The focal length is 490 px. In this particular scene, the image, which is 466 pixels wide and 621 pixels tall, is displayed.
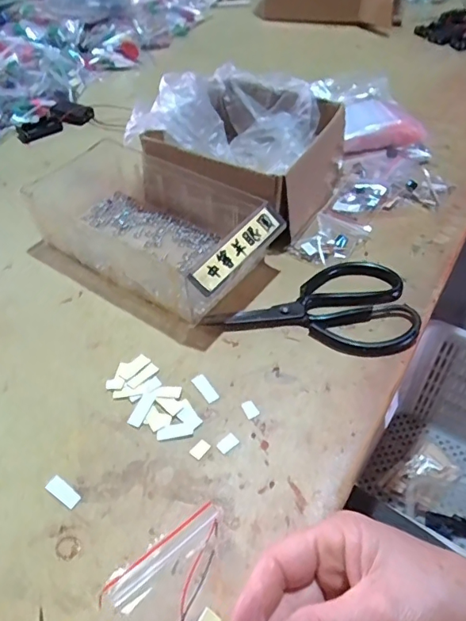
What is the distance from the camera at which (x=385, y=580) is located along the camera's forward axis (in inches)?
9.02

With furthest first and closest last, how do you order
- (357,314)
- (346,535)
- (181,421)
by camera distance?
(357,314)
(181,421)
(346,535)

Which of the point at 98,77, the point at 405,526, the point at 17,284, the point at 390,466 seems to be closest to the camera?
the point at 17,284

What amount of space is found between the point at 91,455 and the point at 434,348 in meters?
0.849

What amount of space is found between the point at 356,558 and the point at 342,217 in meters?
0.374

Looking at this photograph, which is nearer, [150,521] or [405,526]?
[150,521]

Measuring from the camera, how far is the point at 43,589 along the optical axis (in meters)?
0.308

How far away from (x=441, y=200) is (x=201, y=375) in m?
0.356

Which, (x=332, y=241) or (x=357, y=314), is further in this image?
(x=332, y=241)

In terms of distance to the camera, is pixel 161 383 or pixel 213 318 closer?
pixel 161 383

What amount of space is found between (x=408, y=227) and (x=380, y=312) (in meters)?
0.141

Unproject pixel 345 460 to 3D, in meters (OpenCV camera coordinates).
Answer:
(0.080, 0.107, 0.352)

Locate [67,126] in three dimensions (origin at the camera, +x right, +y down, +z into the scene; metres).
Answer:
(-0.239, -0.267, 0.713)

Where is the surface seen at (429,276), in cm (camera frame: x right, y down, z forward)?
(19.2, -3.3, 48.1)

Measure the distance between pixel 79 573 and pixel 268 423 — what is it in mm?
162

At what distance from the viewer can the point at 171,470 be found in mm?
357

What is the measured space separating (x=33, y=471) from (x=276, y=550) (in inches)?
7.94

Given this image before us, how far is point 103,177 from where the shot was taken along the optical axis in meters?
0.576

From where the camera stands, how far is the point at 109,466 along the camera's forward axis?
1.184ft

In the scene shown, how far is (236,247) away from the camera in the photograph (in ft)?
1.413

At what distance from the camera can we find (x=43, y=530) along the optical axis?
0.333 meters

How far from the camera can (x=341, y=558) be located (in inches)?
9.64

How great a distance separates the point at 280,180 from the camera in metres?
0.463
